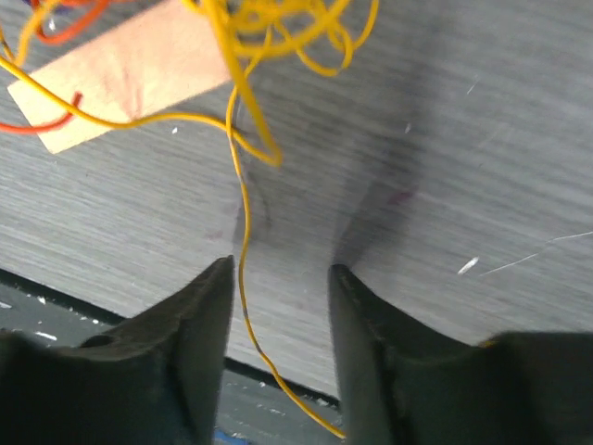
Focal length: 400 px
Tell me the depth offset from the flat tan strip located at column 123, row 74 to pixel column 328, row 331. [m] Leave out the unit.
0.056
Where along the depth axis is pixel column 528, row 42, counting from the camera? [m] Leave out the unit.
0.101
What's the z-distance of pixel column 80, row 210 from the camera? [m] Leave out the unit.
0.165
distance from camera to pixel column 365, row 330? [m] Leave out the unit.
0.083
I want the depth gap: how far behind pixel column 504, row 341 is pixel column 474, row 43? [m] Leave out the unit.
0.069
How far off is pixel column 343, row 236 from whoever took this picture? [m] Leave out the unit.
0.144
